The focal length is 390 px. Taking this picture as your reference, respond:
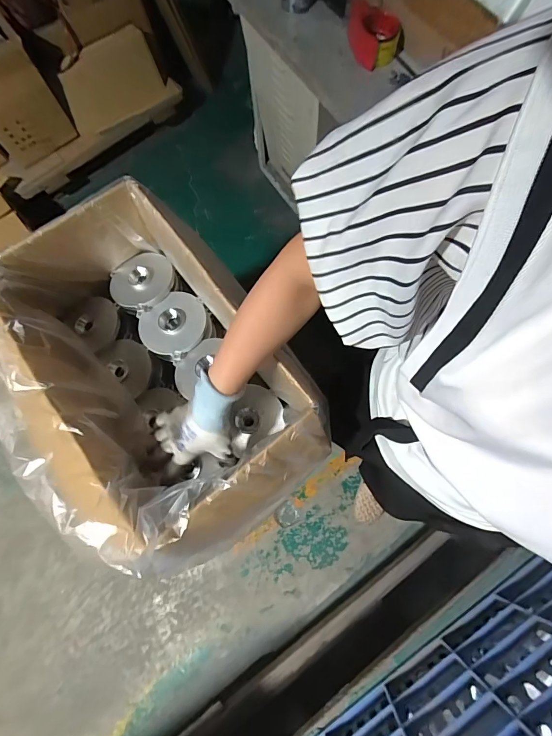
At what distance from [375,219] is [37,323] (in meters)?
0.507

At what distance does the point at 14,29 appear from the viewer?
1405 millimetres

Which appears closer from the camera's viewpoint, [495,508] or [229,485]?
[495,508]

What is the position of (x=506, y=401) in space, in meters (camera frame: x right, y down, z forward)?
(0.135, 0.020, 0.222)

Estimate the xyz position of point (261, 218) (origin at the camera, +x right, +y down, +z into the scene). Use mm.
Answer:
(-55, -628, 1679)

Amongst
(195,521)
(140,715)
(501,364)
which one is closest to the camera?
(501,364)

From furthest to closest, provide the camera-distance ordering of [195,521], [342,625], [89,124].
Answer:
1. [89,124]
2. [342,625]
3. [195,521]

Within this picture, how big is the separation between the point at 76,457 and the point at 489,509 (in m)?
0.433

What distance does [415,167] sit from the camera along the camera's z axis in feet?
0.608

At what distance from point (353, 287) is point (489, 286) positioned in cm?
10.6

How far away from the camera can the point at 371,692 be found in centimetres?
51.3

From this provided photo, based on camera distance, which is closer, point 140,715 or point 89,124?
point 140,715

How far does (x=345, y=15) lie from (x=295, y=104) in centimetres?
26.2

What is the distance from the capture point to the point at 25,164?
60.04 inches

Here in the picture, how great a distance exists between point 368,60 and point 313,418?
79.4 centimetres

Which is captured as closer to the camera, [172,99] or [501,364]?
[501,364]

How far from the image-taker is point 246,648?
1.151 m

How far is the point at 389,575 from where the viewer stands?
3.243 ft

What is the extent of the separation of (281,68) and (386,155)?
99.2 cm

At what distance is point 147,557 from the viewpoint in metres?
0.418

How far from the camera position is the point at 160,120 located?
1694mm

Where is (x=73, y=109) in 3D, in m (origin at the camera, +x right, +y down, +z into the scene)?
(-0.763, -0.972, 1.536)

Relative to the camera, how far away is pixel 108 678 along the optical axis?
113.8 cm
